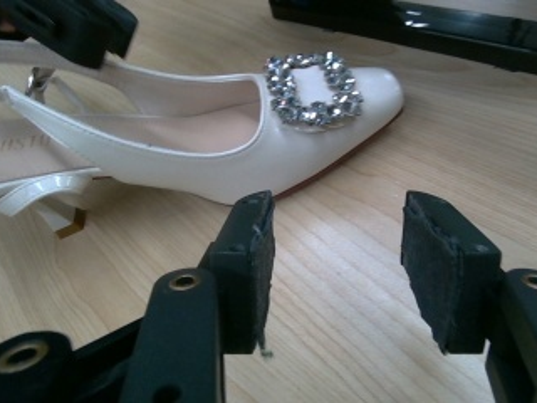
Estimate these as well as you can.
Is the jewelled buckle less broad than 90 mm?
Yes.
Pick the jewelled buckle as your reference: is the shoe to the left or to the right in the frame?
left
